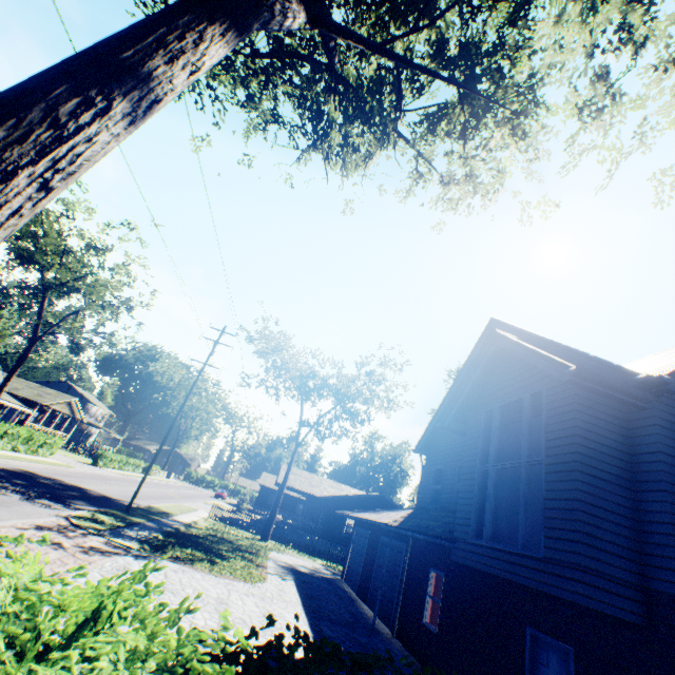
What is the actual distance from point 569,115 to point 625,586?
8078 mm

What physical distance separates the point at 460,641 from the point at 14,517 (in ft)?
46.1

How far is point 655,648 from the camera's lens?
5078mm

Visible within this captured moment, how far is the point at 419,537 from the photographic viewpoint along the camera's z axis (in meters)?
10.3

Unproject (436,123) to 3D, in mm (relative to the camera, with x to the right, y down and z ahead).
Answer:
(2990, -6476, 10234)

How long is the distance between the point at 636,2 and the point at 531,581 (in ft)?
27.8

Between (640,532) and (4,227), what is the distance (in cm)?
900

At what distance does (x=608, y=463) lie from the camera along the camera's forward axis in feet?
20.7

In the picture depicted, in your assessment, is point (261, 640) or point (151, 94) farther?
point (261, 640)

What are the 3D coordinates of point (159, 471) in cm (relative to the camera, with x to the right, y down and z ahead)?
(-3250, 2459, 6172)

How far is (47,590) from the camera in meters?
2.10

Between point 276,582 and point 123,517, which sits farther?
point 123,517

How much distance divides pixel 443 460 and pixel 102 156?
1425 cm

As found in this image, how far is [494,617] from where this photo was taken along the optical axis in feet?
27.1

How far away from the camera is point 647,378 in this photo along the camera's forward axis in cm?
610

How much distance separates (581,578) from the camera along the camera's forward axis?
537 cm

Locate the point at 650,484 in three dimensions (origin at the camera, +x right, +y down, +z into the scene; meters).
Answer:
(5.52, 2.60, 5.96)

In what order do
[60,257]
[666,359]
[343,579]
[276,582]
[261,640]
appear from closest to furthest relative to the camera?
[261,640] → [666,359] → [276,582] → [343,579] → [60,257]

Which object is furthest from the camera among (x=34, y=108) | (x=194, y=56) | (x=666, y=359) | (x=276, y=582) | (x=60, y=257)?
(x=60, y=257)

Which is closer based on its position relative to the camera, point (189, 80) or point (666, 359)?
point (189, 80)

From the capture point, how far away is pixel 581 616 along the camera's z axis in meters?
6.28

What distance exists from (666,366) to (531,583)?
526 centimetres

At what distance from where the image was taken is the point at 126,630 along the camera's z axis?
6543 mm
